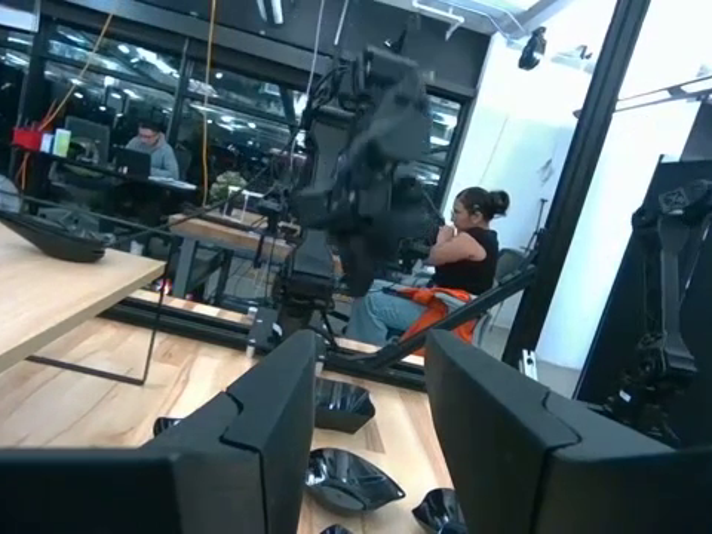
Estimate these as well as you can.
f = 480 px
Input: Range to the point at (0, 295), in m? Leave out the unit.
Output: 0.31
Input: Range to the point at (539, 119), in m? Leave out the unit.
Output: 4.15
Input: Range to the point at (699, 119), in m? Leave out the unit.
Output: 3.49
Input: Range to the point at (359, 433), in m? Leave out the unit.
Output: 0.58
Input: Range to the point at (89, 101), in m? Leave out the unit.
Output: 3.60
Input: Range to the point at (255, 58), in m? Leave out the unit.
Output: 3.70
Input: Depth of the point at (548, 54) from the viewer, in m? Leave out the unit.
Output: 4.04
Input: Please compute the straight-line distance between the point at (548, 54) and the point at (89, 101). [m] Leave out the unit.
Output: 3.70
